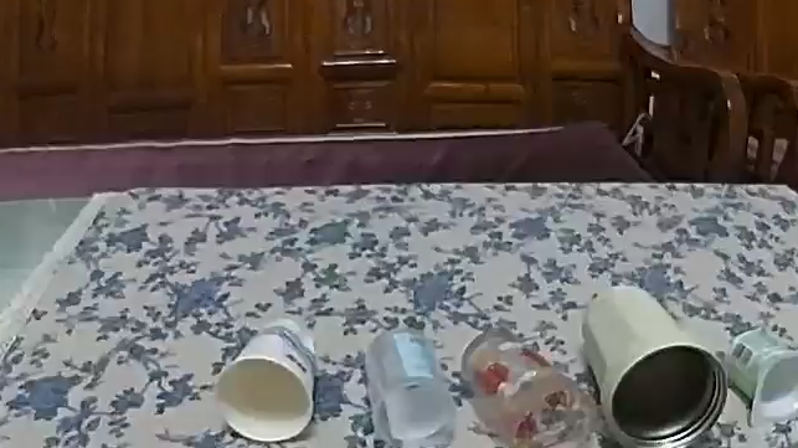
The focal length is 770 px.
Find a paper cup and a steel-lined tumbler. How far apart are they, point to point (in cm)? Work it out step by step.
Paper cup: at (271, 392), depth ≈ 53.6 cm
Steel-lined tumbler: at (653, 371), depth ≈ 54.0 cm
Difference across the image ≈ 28.0 cm
Depth difference = 54.0 - 53.6 = 0.4 cm
Straight-line distance = √(difference across the image² + depth difference²) = √(28.0² + 0.4²) = 28.0 cm
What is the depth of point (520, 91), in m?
1.61
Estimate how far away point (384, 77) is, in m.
1.60
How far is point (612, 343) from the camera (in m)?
0.55
